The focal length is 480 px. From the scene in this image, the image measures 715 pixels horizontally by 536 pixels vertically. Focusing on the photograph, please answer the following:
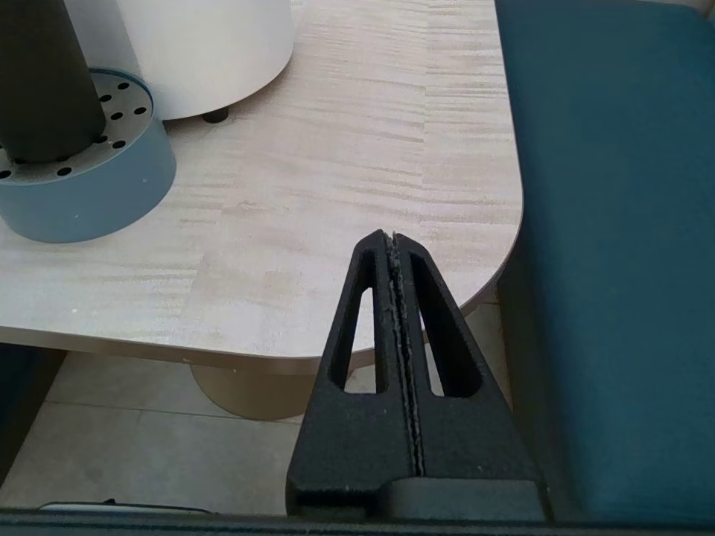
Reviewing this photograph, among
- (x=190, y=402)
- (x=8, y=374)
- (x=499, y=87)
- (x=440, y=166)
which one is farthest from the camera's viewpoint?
(x=190, y=402)

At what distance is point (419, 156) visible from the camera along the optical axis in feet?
1.17

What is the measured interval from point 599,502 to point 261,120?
0.51 meters

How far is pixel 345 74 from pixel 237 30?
0.12m

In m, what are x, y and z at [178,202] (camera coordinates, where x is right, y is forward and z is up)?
(-0.121, 0.323, 0.045)

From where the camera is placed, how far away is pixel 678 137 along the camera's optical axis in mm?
856

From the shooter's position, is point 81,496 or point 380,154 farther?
point 81,496

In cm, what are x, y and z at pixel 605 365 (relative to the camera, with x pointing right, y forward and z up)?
(30.2, 59.2, -11.8)

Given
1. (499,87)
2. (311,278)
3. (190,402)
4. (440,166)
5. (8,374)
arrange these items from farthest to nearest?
(190,402) → (8,374) → (499,87) → (440,166) → (311,278)

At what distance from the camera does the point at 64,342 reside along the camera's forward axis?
0.27m

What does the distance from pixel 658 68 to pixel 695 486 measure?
84.2cm

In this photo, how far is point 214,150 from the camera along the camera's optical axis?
356mm

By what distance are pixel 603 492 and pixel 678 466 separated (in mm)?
88

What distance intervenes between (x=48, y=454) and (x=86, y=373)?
0.18 m

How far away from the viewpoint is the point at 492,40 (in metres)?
0.46

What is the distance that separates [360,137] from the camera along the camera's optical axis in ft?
1.21

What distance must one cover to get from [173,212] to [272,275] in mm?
87

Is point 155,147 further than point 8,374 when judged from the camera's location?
No

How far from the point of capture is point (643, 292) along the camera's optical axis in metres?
0.66

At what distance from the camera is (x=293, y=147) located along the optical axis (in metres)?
0.36

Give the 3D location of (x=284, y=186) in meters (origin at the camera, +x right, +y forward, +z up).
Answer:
(-0.051, 0.334, 0.057)

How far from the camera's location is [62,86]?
25.4cm

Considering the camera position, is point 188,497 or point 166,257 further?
point 188,497
